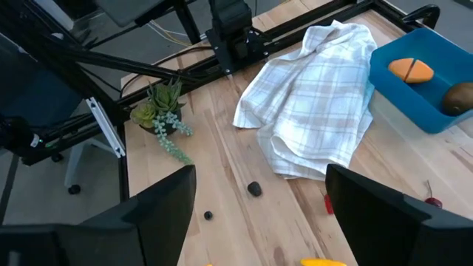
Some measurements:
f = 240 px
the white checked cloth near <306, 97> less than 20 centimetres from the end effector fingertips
nope
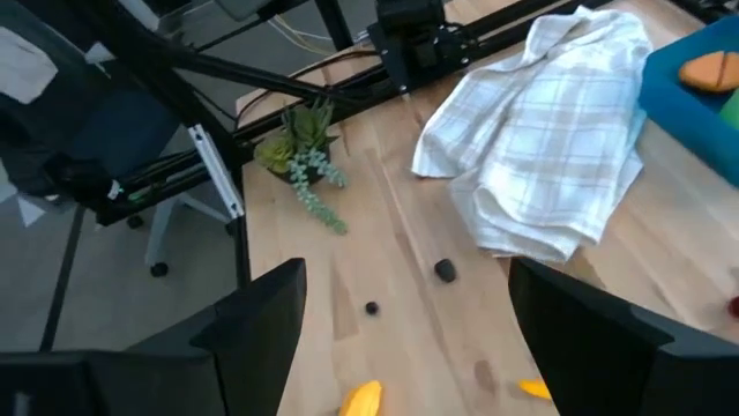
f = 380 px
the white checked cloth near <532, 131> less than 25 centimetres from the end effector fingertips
nope
